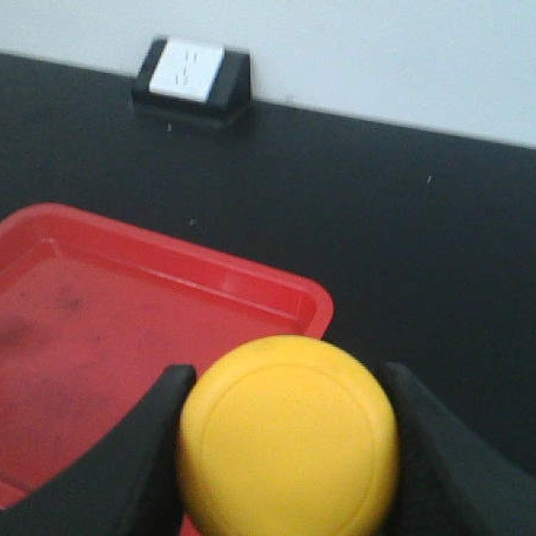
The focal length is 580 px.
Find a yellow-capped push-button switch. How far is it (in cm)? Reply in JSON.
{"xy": [289, 441], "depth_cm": 9.9}
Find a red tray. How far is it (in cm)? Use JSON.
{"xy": [88, 302], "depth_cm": 52.4}
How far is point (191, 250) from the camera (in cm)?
53.5
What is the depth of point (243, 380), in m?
0.10
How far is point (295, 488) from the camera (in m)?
0.10
